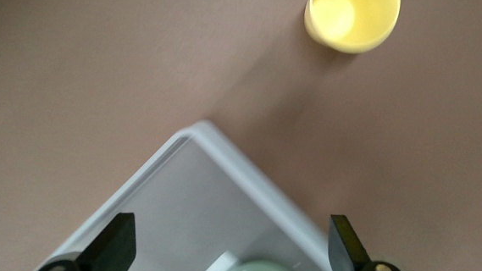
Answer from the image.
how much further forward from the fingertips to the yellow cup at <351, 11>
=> About 19.5cm.
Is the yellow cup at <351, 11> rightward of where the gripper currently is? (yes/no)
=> Yes.
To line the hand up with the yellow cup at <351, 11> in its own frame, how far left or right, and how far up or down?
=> 11.3cm right, then 13.5cm up.
